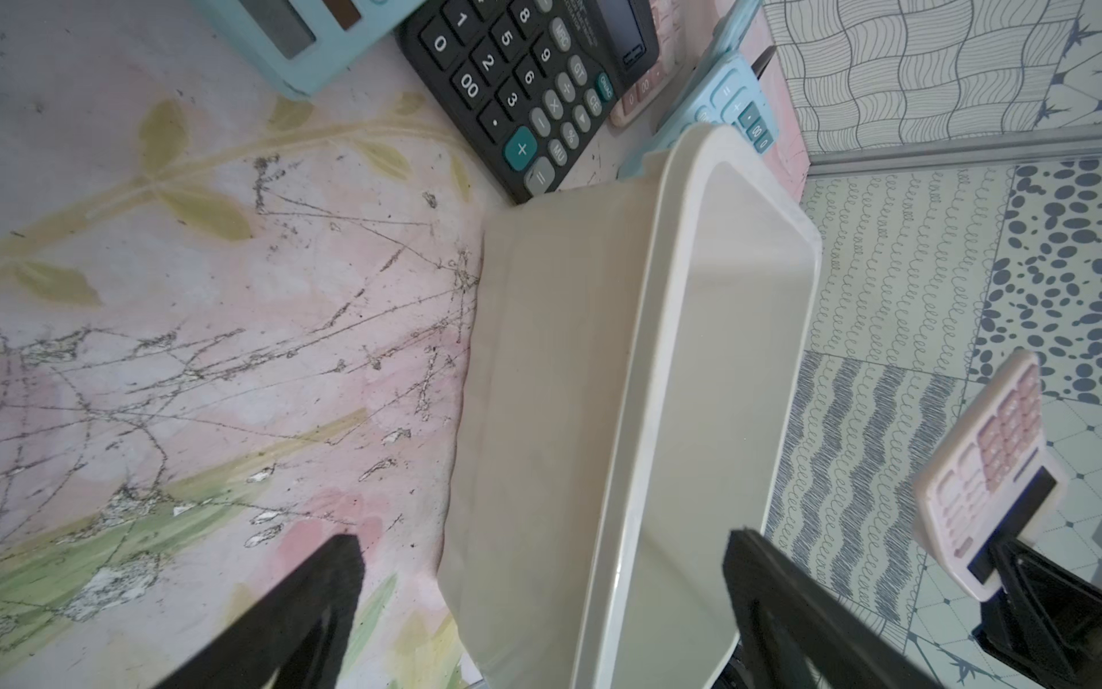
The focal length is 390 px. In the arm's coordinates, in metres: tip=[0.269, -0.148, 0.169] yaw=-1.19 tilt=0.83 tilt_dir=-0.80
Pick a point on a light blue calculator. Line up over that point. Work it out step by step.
Light blue calculator: pixel (721, 94)
Where the gripper would land: (336, 399)
Error right in the picture ≈ 0.250 m
Error up in the picture ≈ 0.177 m
Picture right, in the arm's axes = (cos(yaw), sin(yaw)) = (cos(-1.19), sin(-1.19)) = (0.372, -0.928)
Picture up, in the arm's axes = (-sin(yaw), cos(yaw)) = (0.928, 0.372)
Move = error right · picture right + error up · picture up = 0.250 · (0.372, -0.928) + 0.177 · (0.928, 0.372) = (0.257, -0.166) m
Target = tip + move = (0.269, -0.148) + (0.257, -0.166) = (0.526, -0.314) m
Length of the move = √(0.257² + (-0.166)²) = 0.306 m
Lined up to begin with (within 0.02 m)? 0.306 ≥ 0.02, so no
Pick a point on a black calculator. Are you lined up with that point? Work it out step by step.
Black calculator: pixel (526, 68)
Where the gripper would land: (336, 399)
Error right in the picture ≈ 0.107 m
Error up in the picture ≈ 0.168 m
Picture right, in the arm's axes = (cos(yaw), sin(yaw)) = (cos(-1.19), sin(-1.19)) = (0.372, -0.928)
Picture up, in the arm's axes = (-sin(yaw), cos(yaw)) = (0.928, 0.372)
Move = error right · picture right + error up · picture up = 0.107 · (0.372, -0.928) + 0.168 · (0.928, 0.372) = (0.196, -0.037) m
Target = tip + move = (0.269, -0.148) + (0.196, -0.037) = (0.465, -0.185) m
Length of the move = √(0.196² + (-0.037)²) = 0.199 m
Lined up (within 0.02 m)? 0.199 ≥ 0.02, so no
